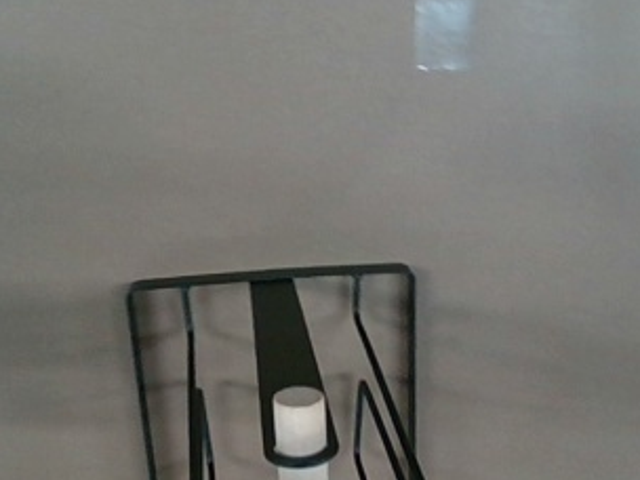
**Question:** Estimate the real-world distance between the point at (297, 45) and the point at (428, 472). Roughly is fine.
**Answer:** About 22cm

**Question:** How far is the point at (78, 302) to the point at (596, 108)? Roughly is fine.
**Answer:** About 25cm

**Question:** is the point at (596, 108) closer than 20cm to the camera
True or false?
**Answer:** False

**Question:** Range to the point at (266, 407)? Roughly is fine.
**Answer:** About 22cm

